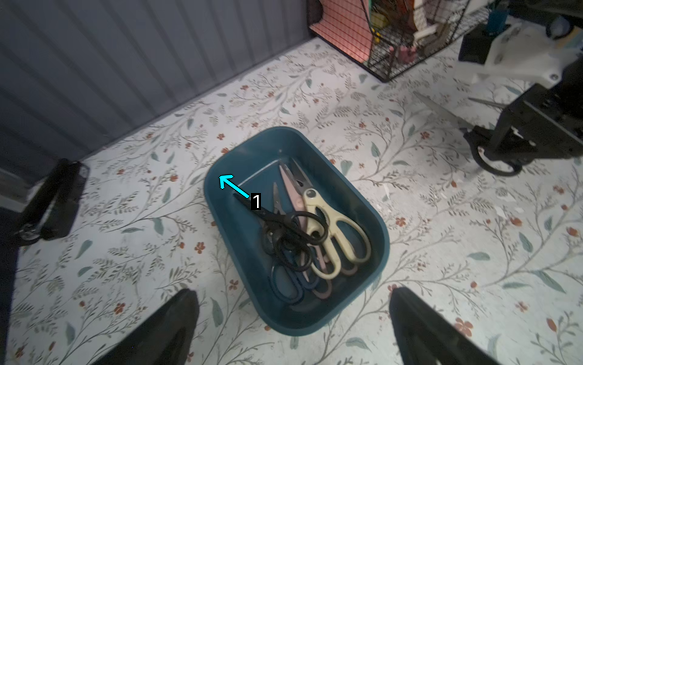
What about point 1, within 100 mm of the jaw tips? no
